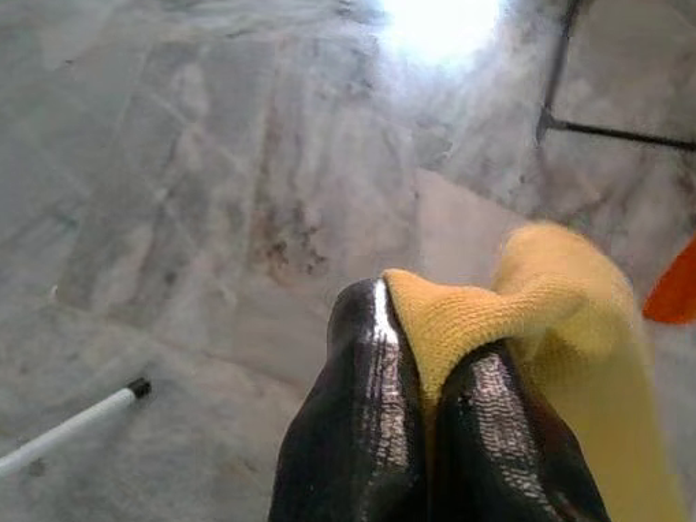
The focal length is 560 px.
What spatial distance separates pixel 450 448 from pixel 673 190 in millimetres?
1158

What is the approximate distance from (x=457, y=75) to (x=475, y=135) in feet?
0.65

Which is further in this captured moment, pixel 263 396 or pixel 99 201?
pixel 99 201

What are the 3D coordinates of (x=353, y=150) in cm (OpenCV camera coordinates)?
(1.2, -21.6, 110.9)

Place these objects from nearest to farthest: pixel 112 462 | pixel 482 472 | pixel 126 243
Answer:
pixel 482 472 → pixel 112 462 → pixel 126 243

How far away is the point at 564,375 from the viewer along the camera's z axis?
0.09 meters

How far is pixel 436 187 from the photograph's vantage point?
1.05m

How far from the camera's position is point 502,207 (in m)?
1.02

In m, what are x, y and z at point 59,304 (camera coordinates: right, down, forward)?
(-0.470, 0.071, 0.927)

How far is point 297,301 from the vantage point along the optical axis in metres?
0.91

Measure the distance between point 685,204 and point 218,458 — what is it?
36.61 inches

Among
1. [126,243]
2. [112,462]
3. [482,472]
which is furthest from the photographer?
[126,243]

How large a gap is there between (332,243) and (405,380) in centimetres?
91.3

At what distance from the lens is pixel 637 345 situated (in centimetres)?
10.3

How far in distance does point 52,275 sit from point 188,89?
50.3cm

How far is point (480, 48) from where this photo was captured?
4.291 feet

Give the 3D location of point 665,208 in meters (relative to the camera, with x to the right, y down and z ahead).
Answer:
(0.590, -0.098, 1.007)

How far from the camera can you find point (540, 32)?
4.402ft

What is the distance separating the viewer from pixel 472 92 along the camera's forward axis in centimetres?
121.4

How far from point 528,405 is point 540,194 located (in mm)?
1041

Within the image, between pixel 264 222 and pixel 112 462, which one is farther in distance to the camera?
pixel 264 222

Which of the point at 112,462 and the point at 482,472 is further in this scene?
the point at 112,462

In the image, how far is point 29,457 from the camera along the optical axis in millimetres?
704
